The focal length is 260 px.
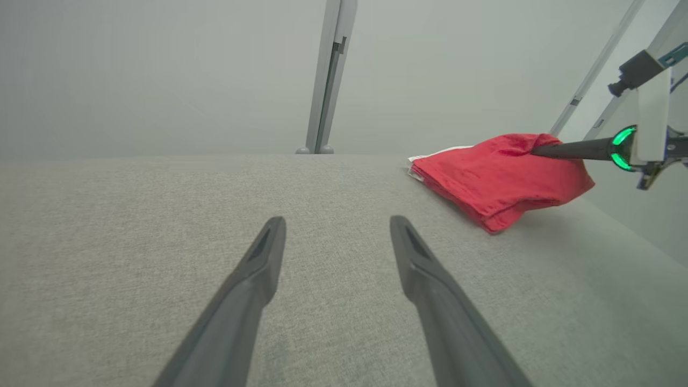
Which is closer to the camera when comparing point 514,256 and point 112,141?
point 514,256

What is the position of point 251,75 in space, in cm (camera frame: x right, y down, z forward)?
(-19.0, -27.1, 53.8)

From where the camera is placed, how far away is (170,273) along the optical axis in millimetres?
176

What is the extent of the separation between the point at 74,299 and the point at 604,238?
1.903 ft

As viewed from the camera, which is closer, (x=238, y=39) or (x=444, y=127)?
(x=238, y=39)

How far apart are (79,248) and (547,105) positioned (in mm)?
1329

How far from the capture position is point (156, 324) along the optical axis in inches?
5.86

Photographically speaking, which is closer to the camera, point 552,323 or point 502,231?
point 552,323

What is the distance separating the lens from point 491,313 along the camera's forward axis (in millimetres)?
208

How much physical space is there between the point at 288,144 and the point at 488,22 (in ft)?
2.032

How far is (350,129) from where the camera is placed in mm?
728

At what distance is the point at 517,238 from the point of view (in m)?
0.306

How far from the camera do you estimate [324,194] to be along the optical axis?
0.294 metres

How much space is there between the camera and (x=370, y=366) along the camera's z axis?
158 millimetres

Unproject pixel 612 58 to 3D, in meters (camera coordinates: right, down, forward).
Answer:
(0.990, -0.546, 0.905)

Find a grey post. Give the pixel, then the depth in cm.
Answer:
(328,76), 61.7 cm

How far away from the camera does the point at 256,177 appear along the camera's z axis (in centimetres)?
30.0

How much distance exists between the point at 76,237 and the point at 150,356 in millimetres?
118
